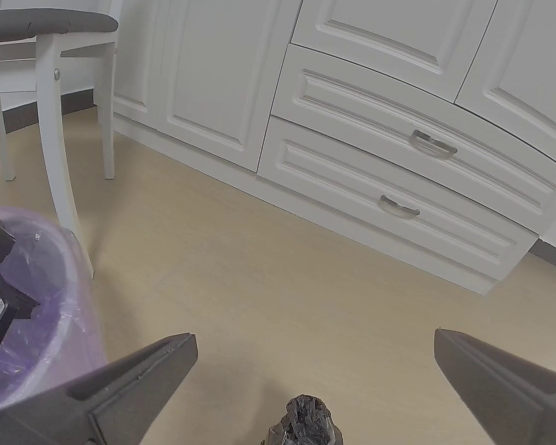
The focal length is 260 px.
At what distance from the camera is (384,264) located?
684mm

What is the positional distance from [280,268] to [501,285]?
800mm

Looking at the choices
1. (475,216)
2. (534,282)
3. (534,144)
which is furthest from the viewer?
(534,282)

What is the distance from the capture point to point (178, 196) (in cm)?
71.8

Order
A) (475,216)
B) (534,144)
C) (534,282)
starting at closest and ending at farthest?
(534,144) → (475,216) → (534,282)

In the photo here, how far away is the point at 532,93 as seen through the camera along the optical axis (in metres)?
0.352

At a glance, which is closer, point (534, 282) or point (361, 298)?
point (361, 298)

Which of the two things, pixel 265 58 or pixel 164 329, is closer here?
pixel 164 329

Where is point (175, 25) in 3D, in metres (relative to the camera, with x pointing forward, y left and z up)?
(0.607, 0.312, 0.555)

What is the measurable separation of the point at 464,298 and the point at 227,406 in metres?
0.688

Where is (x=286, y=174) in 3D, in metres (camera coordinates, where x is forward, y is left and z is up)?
(0.712, -0.022, 0.133)

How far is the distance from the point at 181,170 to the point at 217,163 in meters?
0.128

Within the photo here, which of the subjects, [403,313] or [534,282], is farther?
[534,282]

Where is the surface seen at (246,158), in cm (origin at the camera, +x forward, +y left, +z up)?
(73.9, 9.3, 18.4)

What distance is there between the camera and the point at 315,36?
0.494 metres

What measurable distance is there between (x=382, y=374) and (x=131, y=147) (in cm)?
101.9

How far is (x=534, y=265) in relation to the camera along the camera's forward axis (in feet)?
2.902

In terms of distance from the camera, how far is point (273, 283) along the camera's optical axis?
0.558 metres

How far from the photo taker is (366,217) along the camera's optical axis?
67.7 centimetres

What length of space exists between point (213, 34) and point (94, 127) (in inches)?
27.11

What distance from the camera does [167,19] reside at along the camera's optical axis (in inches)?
23.79

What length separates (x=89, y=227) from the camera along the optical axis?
0.544 m

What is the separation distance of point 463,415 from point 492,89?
67.6 cm
